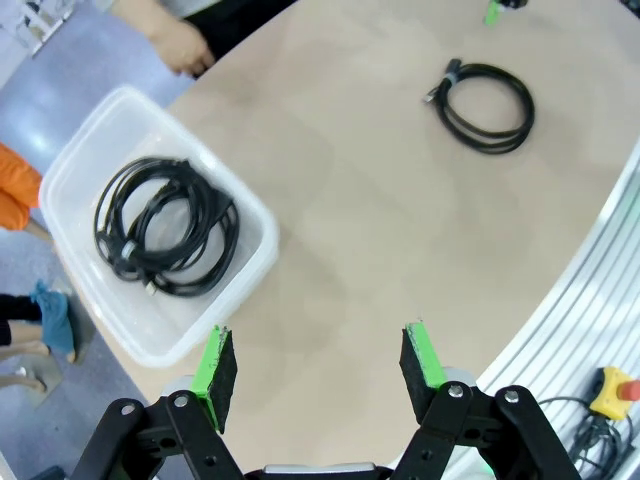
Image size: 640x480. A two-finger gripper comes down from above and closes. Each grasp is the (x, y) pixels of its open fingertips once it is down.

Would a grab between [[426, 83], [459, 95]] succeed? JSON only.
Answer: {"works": true}

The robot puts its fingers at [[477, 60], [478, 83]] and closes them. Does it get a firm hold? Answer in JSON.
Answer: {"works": true}

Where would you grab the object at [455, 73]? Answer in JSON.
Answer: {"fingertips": [[435, 80], [459, 92]]}

